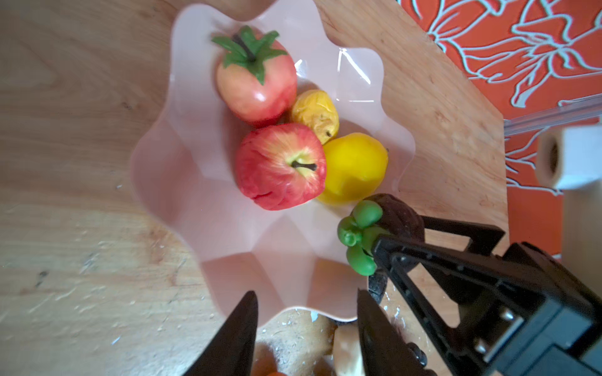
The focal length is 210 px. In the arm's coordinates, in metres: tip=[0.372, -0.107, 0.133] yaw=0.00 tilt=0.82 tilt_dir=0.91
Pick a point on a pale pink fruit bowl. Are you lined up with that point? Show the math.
Pale pink fruit bowl: at (277, 253)
Going straight down, the gripper lands at: (248, 267)
Offset right in the image ≈ 0.030 m
Offset up in the image ≈ 0.005 m
Image right, in the arm's axes = (cos(yaw), sin(yaw)) = (cos(0.00), sin(0.00)) = (1.000, 0.000)
Image up, in the arm's axes = (-sin(yaw), cos(yaw)) = (0.000, 1.000)
Move = offset right × image right + offset up × image up = 0.030 × (1.000, 0.000) + 0.005 × (0.000, 1.000) = (0.030, 0.005) m
Goal = tip + move = (0.372, -0.107) + (0.030, 0.005) = (0.402, -0.102) m
Distance to move = √(0.030² + 0.005²) = 0.030 m
Lined up (within 0.02 m)? 0.030 ≥ 0.02, so no
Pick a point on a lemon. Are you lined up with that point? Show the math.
Lemon: at (356, 153)
Going straight down, the gripper lands at: (248, 267)
Offset right in the image ≈ 0.087 m
Offset up in the image ≈ 0.089 m
Image right, in the arm's axes = (cos(yaw), sin(yaw)) = (cos(0.00), sin(0.00)) = (1.000, 0.000)
Image up, in the arm's axes = (-sin(yaw), cos(yaw)) = (0.000, 1.000)
Move = offset right × image right + offset up × image up = 0.087 × (1.000, 0.000) + 0.089 × (0.000, 1.000) = (0.087, 0.089) m
Goal = tip + move = (0.372, -0.107) + (0.087, 0.089) = (0.459, -0.018) m
Distance to move = √(0.087² + 0.089²) = 0.124 m
Lined up (within 0.02 m)? 0.124 ≥ 0.02, so no
